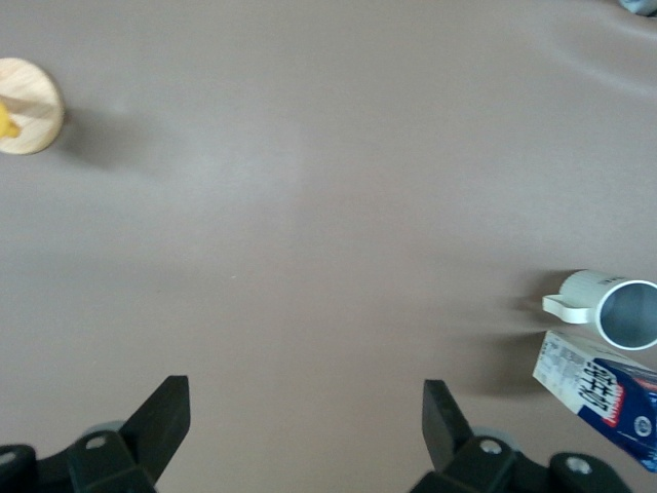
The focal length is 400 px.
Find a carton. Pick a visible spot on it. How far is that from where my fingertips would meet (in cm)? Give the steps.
Where the fingertips would meet: pixel (306, 401), depth ~ 16.4 cm
Carton: pixel (606, 387), depth ~ 41.9 cm
Ahead = object depth - fingertip depth = 41.9 - 16.4 = 25.5 cm
Right of the fingertips ~ 30.2 cm
Down from the fingertips ~ 8.3 cm
Total distance = sqrt(ahead**2 + right**2 + down**2) = sqrt(25.5**2 + 30.2**2 + 8.3**2) = 40.4 cm
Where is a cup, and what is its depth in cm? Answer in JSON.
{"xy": [617, 305], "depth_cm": 52.0}
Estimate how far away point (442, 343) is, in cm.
56.2
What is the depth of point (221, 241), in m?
0.567
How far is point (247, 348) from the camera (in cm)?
58.1
